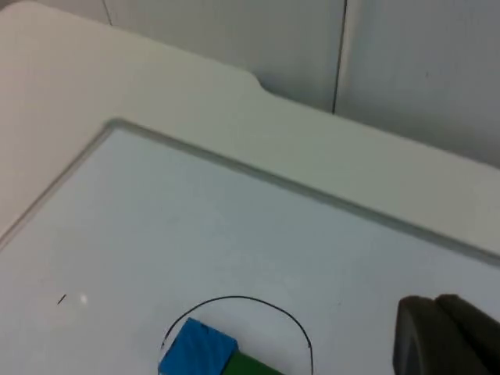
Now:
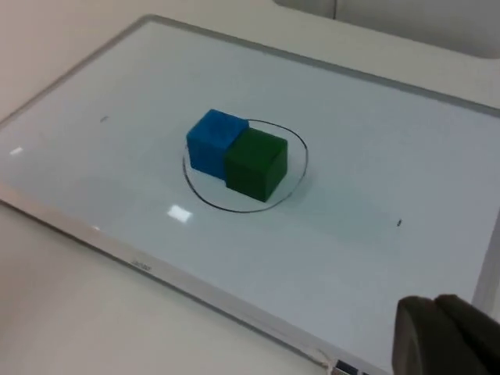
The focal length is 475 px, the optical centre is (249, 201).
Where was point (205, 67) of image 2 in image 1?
[183, 206]
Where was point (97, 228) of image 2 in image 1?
out of view
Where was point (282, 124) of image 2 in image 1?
[277, 301]
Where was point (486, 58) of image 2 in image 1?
out of view
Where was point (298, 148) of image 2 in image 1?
[299, 343]
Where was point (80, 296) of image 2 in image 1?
out of view
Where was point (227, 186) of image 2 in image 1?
out of view
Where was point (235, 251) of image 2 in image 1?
out of view
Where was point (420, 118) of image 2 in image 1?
[444, 289]
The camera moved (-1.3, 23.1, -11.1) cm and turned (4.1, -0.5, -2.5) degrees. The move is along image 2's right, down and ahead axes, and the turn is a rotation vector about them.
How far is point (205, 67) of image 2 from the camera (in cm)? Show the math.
In image 1: (183, 206)
Lens distortion: small
Corrected for the turn = (183, 206) rotated by (-4.1, 0.5, 2.5) degrees = (186, 237)
Shift in y = 237 - 67 = 170 px
Pixels from centre = 237 - 201 = 36 px
Depth = (focal length × move down - pixels from centre × move ahead) / shift = (475 × 23.1 - 36 × (-11.1)) / 170 = (10972.5 - (-399.6)) / 170 = 11372.1 / 170 = 66.9 cm
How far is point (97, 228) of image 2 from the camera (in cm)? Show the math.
In image 1: out of view, so can't triangulate
Depth ≈ 48.8 cm
